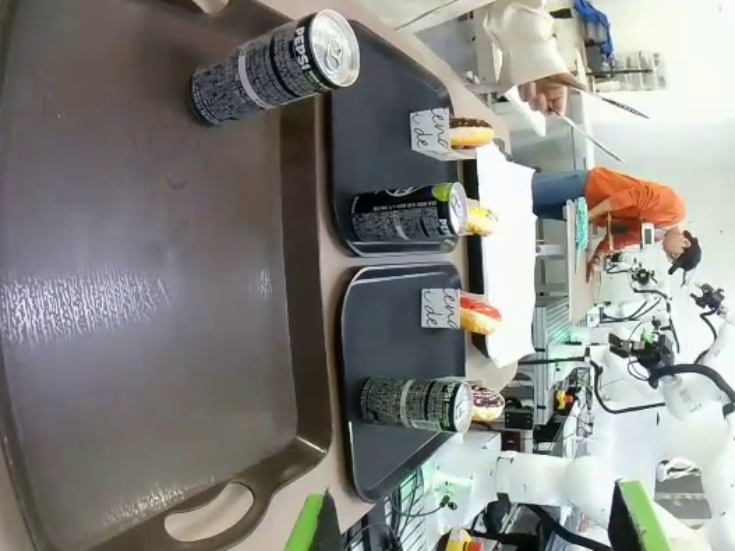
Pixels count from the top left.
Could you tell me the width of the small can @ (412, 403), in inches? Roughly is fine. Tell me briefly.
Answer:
In reality, the small can @ (412, 403) is 2 inches wide.
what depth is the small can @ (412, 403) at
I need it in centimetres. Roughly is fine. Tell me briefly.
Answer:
The distance from the camera to the small can @ (412, 403) is 50 centimetres.
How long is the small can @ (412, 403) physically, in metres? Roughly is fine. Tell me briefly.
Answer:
At its longest, the small can @ (412, 403) measures roughly 0.12 metres.
